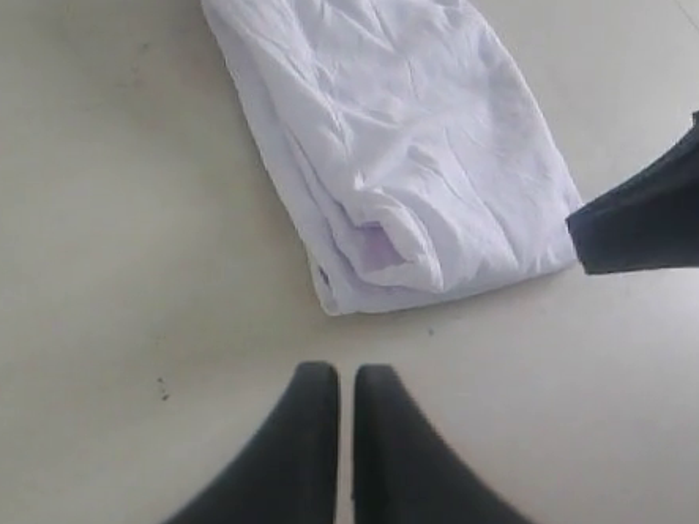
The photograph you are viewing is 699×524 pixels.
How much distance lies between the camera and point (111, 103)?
17.65 inches

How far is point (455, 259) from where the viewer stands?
45.1 cm

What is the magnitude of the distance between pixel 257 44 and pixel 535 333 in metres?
0.248

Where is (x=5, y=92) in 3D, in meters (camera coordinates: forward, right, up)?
(0.426, -0.186, 0.092)

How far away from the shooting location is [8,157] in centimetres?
40.8

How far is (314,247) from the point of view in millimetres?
444

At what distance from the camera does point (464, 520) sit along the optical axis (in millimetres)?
71

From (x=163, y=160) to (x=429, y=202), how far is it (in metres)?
0.155

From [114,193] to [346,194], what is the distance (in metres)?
0.127

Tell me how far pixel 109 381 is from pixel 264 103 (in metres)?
0.195

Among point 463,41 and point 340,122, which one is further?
point 463,41

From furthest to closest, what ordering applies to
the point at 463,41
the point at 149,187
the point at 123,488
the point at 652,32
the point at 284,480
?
the point at 652,32 > the point at 463,41 > the point at 149,187 > the point at 123,488 > the point at 284,480

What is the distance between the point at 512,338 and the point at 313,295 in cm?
13.1

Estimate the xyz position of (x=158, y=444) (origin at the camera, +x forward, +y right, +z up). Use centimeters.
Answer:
(36.9, -8.9, -8.5)

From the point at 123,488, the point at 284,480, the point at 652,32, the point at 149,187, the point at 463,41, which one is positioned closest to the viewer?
the point at 284,480

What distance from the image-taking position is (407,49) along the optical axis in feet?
1.769

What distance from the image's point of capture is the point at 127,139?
441 millimetres

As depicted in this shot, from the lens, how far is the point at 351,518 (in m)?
0.102

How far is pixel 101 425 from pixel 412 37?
13.28 inches

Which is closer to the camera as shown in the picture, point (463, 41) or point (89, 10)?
point (89, 10)

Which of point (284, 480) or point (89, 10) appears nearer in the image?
point (284, 480)

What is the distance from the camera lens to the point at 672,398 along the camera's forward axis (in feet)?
1.683

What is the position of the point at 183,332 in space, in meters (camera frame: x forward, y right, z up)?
(0.399, -0.085, -0.036)
